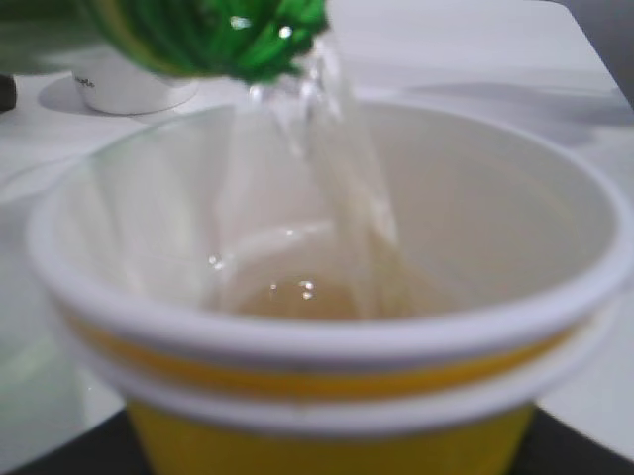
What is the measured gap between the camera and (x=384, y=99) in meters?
0.360

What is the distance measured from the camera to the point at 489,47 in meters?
0.441

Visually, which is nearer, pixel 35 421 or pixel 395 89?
pixel 35 421

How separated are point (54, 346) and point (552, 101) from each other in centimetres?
34.5

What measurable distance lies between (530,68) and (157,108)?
298 mm

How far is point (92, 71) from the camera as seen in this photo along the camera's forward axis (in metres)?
0.338

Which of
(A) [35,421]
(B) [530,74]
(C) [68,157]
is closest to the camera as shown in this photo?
(A) [35,421]

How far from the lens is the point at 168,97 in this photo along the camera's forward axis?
1.139ft

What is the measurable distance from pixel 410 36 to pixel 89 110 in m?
0.295

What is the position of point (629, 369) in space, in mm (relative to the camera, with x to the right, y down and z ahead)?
(111, 53, 175)

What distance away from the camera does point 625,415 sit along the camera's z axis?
16.1 centimetres

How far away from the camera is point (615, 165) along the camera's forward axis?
0.939 feet

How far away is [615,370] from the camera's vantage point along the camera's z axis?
0.175m

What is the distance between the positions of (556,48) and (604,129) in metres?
0.152

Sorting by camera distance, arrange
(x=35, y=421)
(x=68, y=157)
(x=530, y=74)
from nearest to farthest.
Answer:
(x=35, y=421)
(x=68, y=157)
(x=530, y=74)

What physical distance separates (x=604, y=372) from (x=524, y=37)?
380mm

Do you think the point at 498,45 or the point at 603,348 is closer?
the point at 603,348

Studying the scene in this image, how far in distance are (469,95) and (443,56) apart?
7.8cm

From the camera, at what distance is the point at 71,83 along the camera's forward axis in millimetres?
381

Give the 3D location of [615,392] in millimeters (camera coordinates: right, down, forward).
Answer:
(102, 59, 168)

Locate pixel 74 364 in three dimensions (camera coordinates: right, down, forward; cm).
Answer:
(-8.9, 5.3, 18.0)

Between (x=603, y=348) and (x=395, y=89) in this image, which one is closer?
(x=603, y=348)

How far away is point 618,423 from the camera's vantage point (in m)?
0.159
